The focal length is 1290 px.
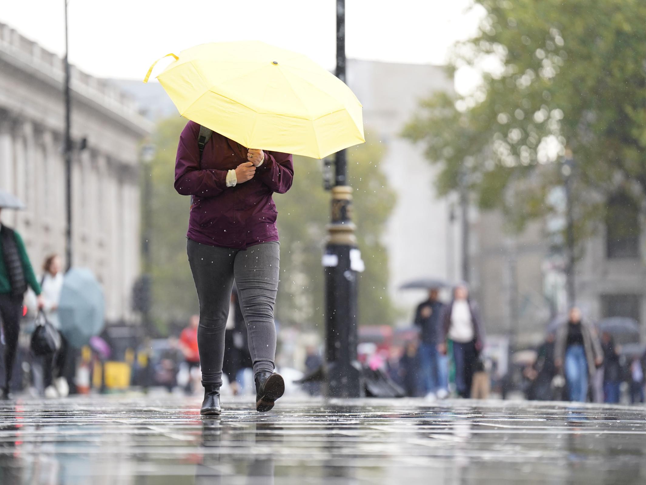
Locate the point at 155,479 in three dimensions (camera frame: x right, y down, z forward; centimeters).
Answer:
(-50, 70, 382)

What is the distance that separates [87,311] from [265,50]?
879 centimetres

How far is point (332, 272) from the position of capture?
1354cm

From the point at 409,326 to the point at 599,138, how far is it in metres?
28.7

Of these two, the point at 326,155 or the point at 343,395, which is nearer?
the point at 326,155

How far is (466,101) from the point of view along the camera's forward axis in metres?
36.6

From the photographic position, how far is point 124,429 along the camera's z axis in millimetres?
6058

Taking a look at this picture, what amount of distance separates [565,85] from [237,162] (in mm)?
24338

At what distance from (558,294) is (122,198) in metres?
24.9

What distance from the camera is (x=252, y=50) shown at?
301 inches

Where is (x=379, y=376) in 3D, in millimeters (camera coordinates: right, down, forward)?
(650, 1522, 14695)

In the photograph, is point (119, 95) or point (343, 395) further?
point (119, 95)

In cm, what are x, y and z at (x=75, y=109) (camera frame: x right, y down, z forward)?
(-1178, -631, 6108)

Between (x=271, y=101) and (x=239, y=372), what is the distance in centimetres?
1014

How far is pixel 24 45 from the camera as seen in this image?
179 feet

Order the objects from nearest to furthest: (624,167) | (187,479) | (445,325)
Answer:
1. (187,479)
2. (445,325)
3. (624,167)

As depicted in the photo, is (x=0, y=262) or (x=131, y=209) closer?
(x=0, y=262)

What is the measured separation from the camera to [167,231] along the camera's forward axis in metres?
74.4

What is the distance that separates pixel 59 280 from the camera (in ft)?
51.6

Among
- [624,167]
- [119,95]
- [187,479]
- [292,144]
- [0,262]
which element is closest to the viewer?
[187,479]

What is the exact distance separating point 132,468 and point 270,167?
11.3 ft

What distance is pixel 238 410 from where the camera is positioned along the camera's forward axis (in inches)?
318

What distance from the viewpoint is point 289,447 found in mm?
4983
